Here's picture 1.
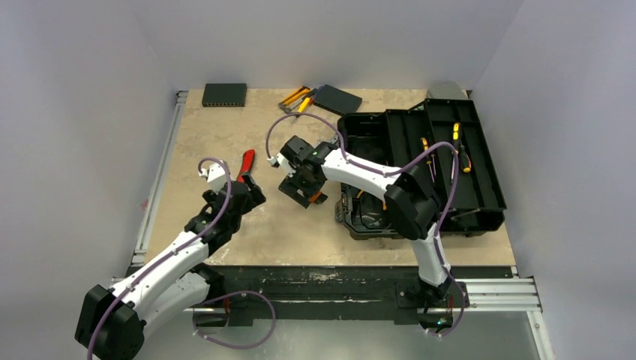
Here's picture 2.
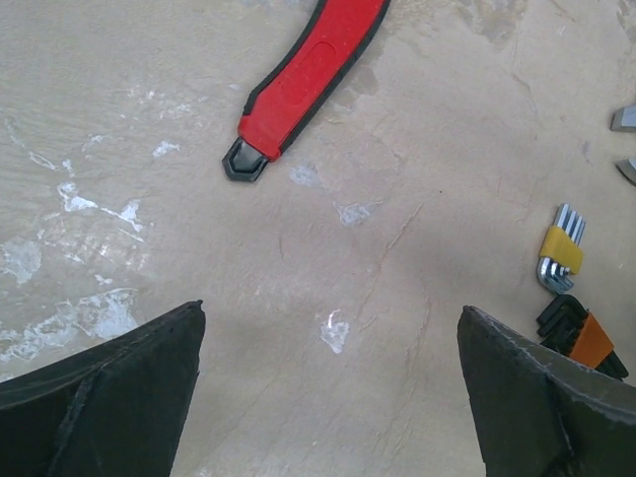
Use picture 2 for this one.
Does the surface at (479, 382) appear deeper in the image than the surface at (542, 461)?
Yep

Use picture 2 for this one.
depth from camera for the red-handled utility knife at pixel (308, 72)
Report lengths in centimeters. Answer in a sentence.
I'd say 23.7 centimeters.

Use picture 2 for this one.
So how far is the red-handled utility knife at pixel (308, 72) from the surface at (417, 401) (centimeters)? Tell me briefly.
roughly 19.5 centimeters

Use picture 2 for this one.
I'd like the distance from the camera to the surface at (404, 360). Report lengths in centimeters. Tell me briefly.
Looks like 24.9 centimeters.

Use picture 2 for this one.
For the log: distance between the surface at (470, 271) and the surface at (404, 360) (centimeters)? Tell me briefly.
Just about 7.1 centimeters.

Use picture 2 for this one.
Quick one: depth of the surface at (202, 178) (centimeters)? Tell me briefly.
Looks like 23.4 centimeters.

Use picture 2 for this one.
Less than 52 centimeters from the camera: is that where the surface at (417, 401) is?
Yep

